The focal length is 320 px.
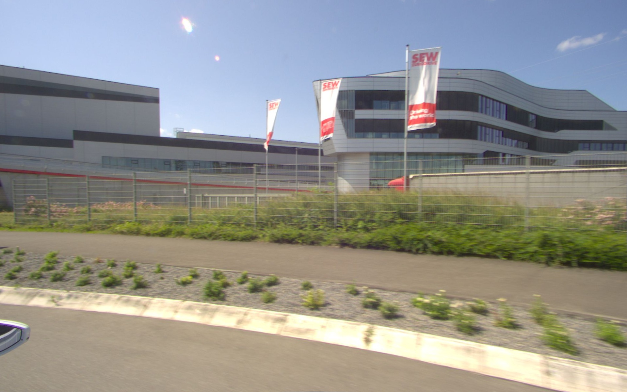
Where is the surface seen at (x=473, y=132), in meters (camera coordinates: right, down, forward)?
(24.43, -10.28, 49.03)

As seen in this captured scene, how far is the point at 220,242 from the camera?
881 cm

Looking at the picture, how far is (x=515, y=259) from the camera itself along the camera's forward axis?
6302 mm

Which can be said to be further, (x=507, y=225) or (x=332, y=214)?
(x=332, y=214)

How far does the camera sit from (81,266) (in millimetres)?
6662

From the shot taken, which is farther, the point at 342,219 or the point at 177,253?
the point at 342,219

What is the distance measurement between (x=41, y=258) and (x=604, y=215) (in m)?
11.9

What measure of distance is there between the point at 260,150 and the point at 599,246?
76326 mm

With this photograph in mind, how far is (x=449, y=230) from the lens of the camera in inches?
287

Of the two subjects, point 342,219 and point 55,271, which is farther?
point 342,219

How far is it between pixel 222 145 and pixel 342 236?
70611mm

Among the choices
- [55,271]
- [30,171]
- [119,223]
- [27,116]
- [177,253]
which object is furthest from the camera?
[27,116]

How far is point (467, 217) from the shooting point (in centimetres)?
789

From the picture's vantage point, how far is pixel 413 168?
762 centimetres

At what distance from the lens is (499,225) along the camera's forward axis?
712 centimetres

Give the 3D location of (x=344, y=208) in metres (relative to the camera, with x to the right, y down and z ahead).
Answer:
(0.86, 0.17, 8.95)

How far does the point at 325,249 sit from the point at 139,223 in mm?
6725

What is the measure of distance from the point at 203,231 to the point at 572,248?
8753 mm

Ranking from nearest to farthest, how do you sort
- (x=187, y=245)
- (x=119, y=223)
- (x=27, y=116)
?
(x=187, y=245), (x=119, y=223), (x=27, y=116)

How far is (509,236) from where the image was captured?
6650 millimetres

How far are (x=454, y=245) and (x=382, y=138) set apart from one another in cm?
4238

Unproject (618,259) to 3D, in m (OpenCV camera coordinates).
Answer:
(5.19, 0.94, 5.47)

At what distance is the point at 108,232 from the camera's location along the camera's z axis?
11411 millimetres
